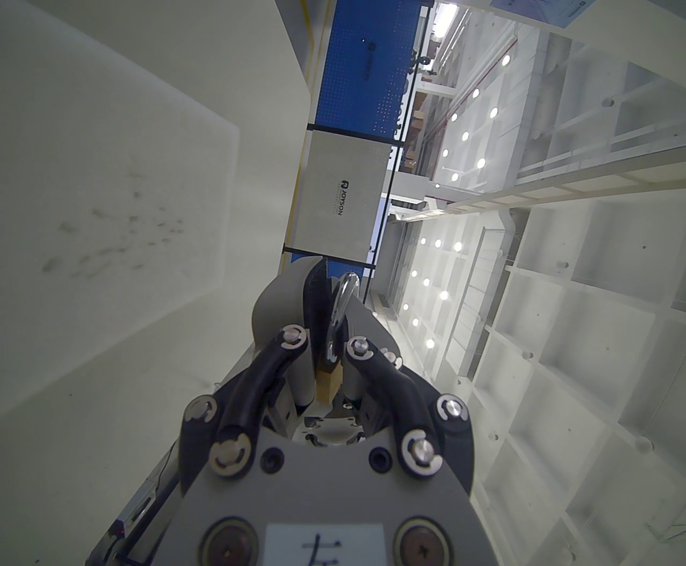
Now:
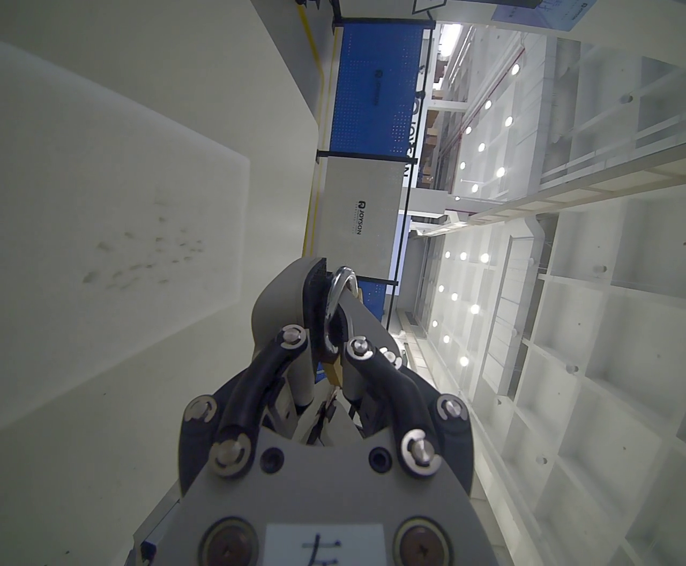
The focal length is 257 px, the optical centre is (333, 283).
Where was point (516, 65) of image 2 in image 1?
[507, 56]
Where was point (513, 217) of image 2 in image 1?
[488, 209]
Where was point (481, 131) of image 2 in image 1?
[466, 119]
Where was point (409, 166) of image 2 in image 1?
[394, 148]
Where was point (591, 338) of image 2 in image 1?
[548, 328]
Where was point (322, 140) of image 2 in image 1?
[311, 112]
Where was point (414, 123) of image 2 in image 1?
[402, 104]
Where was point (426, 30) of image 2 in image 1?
[424, 7]
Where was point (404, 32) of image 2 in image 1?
[400, 6]
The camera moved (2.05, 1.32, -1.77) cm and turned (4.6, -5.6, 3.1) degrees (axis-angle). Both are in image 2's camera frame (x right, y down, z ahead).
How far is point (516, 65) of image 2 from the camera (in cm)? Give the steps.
Match in image 1: (507, 56)
Lens distortion: too large to triangulate
Depth by eye ≈ 443.9 cm
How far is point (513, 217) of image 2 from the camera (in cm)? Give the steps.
Match in image 1: (488, 209)
Lens distortion: small
Corrected for the turn = (488, 209) rotated by (-4.6, 5.6, -3.1) degrees = (517, 218)
Parallax in x = 517 - 513 = 4 px, too small to triangulate
Depth by eye ≈ 502.9 cm
